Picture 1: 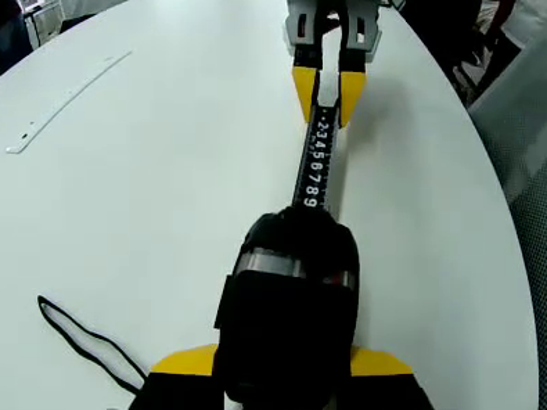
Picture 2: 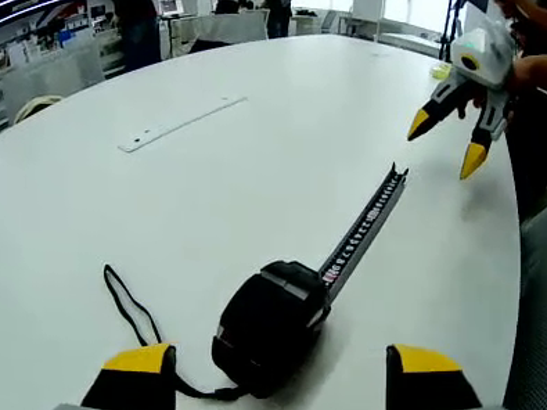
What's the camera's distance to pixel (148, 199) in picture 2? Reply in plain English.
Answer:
The camera sees pixel (148, 199) in picture 2 at a depth of 0.34m.
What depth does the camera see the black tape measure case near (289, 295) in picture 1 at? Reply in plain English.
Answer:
Measured from the camera, the black tape measure case near (289, 295) in picture 1 is 0.09m away.
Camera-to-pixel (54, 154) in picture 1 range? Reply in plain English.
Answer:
The range from the camera to pixel (54, 154) in picture 1 is 0.26m.
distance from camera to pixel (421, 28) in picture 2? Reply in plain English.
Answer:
Seen from the camera, pixel (421, 28) in picture 2 lies at a depth of 4.05m.
